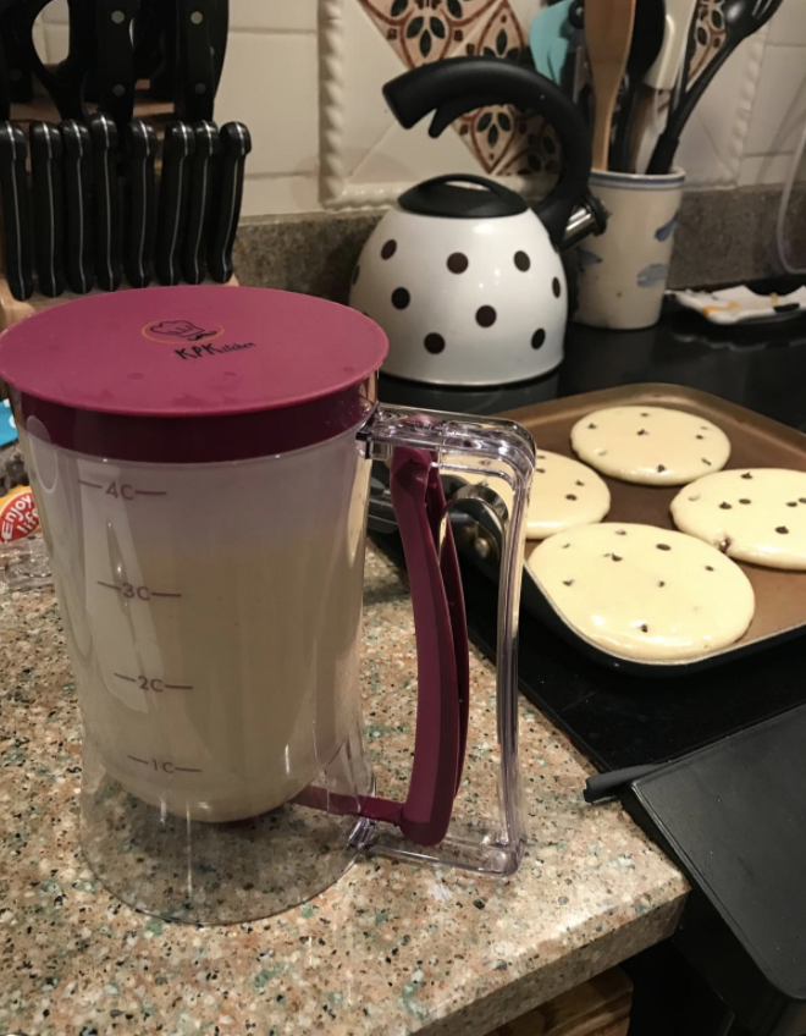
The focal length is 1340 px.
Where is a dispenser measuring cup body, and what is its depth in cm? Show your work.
Location: (213, 617)
Edge pixels: (183, 467), (246, 815)
Span in pixels = sqrt((246 - 183)^2 + (815 - 467)^2) = 354 px
Real span ≈ 13.8 cm
Distance = focal length * real span / span in pixels = 1340 * 13.8 / 354 = 52.2 cm
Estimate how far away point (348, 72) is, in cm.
92.7
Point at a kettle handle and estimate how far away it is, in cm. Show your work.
Location: (491, 89)
Edge pixels: (420, 67), (589, 170)
Span in pixels = sqrt((589 - 420)^2 + (170 - 67)^2) = 198 px
Real span ≈ 13.0 cm
Distance = focal length * real span / span in pixels = 1340 * 13.0 / 198 = 88.0 cm
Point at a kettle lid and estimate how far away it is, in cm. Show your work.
Location: (462, 198)
Edge pixels: (399, 197), (525, 203)
Span in pixels = sqrt((525 - 399)^2 + (203 - 197)^2) = 126 px
Real span ≈ 8.5 cm
Distance = focal length * real span / span in pixels = 1340 * 8.5 / 126 = 90.4 cm
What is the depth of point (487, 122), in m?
1.00
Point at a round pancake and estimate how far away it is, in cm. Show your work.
Location: (644, 590)
Edge pixels: (526, 561), (751, 617)
Span in pixels = sqrt((751 - 526)^2 + (617 - 561)^2) = 232 px
Real span ≈ 12.5 cm
Distance = focal length * real span / span in pixels = 1340 * 12.5 / 232 = 72.2 cm
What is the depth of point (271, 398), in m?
0.49
